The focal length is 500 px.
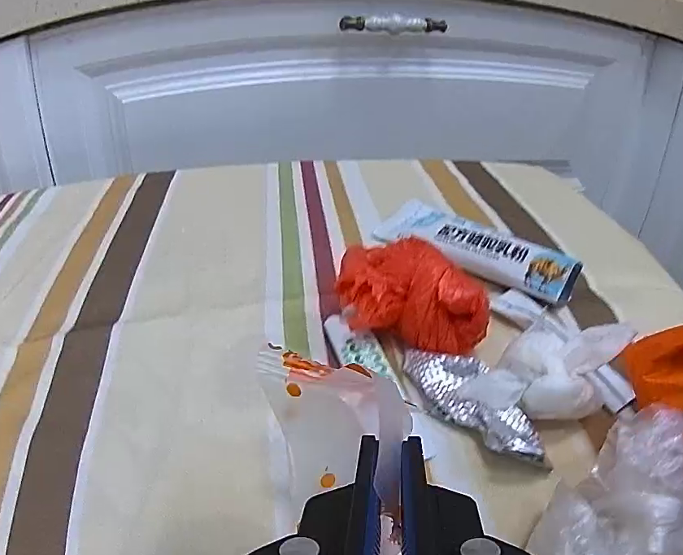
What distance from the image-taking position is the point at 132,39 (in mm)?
443

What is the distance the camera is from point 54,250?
0.33 m

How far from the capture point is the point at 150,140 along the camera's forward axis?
514mm

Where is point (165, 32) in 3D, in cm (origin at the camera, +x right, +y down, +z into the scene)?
(-18.3, -25.2, 44.9)

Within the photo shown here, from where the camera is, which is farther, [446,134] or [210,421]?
[446,134]

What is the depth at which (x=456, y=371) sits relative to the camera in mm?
210

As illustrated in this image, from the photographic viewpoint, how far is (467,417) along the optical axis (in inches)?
7.74

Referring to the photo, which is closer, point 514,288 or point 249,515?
point 249,515

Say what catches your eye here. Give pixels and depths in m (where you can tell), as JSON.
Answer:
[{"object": "orange net ball", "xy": [416, 291]}, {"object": "toothpaste box", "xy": [489, 251], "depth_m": 0.284}, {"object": "striped tablecloth", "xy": [26, 373], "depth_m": 0.229}, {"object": "silver foil wrapper", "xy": [472, 411], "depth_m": 0.197}]

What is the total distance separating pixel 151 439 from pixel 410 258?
146 millimetres

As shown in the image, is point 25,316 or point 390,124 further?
point 390,124

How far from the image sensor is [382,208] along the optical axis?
372 mm

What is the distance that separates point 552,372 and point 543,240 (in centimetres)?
17.8

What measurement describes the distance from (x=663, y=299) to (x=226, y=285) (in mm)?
278

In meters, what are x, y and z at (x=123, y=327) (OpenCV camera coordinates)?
(-0.122, 0.025, 0.261)

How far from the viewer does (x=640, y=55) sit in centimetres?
58.6

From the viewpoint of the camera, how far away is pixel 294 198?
38.7cm
